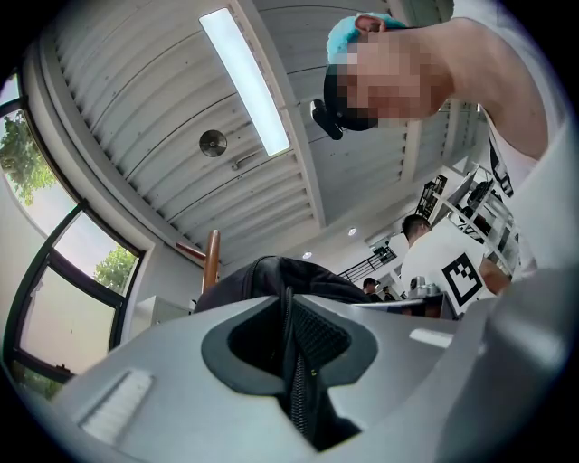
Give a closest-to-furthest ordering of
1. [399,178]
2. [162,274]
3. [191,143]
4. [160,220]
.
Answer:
[191,143]
[162,274]
[160,220]
[399,178]

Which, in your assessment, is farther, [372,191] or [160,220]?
[372,191]

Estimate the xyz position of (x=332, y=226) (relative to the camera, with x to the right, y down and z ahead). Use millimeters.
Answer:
(712, -54, 2084)

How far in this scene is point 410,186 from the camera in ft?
7.614

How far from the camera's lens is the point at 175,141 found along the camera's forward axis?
940mm

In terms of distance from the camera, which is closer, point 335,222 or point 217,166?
point 217,166

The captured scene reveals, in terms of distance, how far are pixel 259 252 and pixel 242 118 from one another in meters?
1.846

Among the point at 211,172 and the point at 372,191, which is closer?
the point at 211,172

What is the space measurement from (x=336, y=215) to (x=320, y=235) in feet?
1.459

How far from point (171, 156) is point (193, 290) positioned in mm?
1605

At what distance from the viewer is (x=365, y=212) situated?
2.141 metres

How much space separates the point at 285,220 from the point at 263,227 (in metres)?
0.340

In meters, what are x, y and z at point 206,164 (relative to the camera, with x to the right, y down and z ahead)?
(-0.815, -0.670, 1.195)

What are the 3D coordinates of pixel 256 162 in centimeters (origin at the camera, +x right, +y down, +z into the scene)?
(-32.4, -71.9, 134.5)

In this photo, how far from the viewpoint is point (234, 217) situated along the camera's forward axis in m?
1.730

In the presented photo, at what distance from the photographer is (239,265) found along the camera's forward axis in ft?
7.322

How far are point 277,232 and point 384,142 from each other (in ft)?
7.048

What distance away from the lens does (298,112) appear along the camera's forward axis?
0.956 metres

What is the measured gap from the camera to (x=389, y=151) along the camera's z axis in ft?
5.425

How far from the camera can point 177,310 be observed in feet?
2.640

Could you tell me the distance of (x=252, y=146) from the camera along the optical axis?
4.048 feet

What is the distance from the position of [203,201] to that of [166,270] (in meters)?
0.934

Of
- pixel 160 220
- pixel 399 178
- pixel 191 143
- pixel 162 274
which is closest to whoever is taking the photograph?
pixel 191 143
